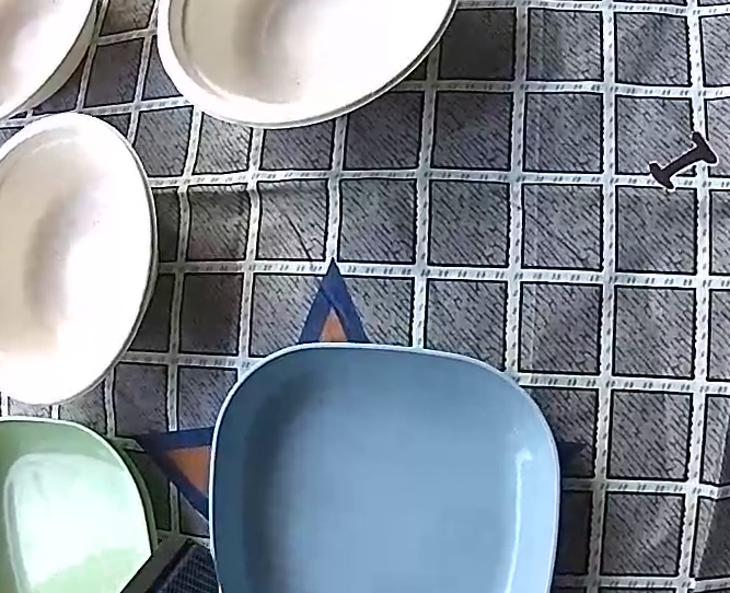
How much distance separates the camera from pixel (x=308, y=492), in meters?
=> Around 0.287 meters.
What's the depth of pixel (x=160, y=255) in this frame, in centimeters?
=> Somewhere near 32.3 centimeters.
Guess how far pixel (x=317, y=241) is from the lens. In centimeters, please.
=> The camera is 29.9 centimeters from pixel (x=317, y=241).
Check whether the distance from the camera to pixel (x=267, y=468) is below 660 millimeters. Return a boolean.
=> true
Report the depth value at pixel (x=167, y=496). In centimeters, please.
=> Around 31.0 centimeters.
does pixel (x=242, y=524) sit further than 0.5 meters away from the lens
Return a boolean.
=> false
